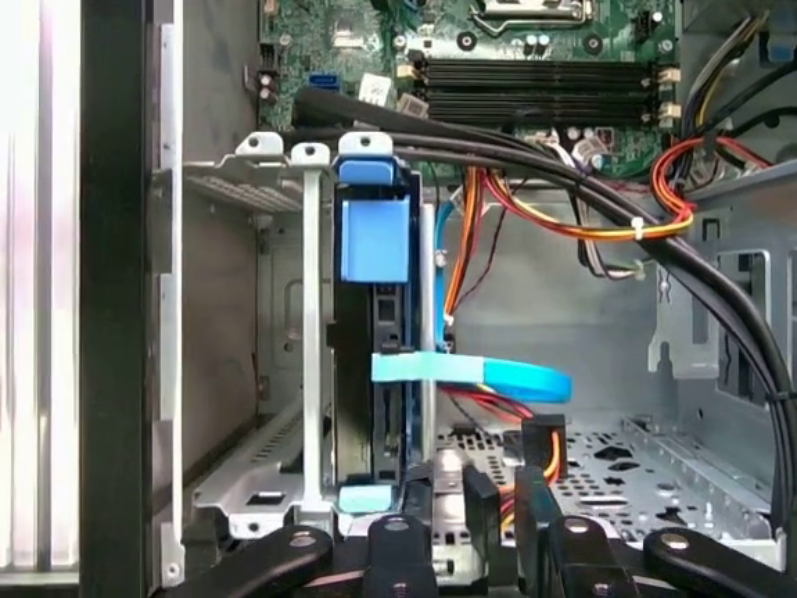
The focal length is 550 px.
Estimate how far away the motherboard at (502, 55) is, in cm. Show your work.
Real span ≈ 24.2 cm
Endpoints: (261, 55), (675, 55)
Span in the image = 675 - 261 = 414 px
Depth = focal length * real span / span in the image = 550 * 24.2 / 414 = 32.1 cm
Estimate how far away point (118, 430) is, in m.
0.159
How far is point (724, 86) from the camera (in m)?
0.329
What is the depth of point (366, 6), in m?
0.320
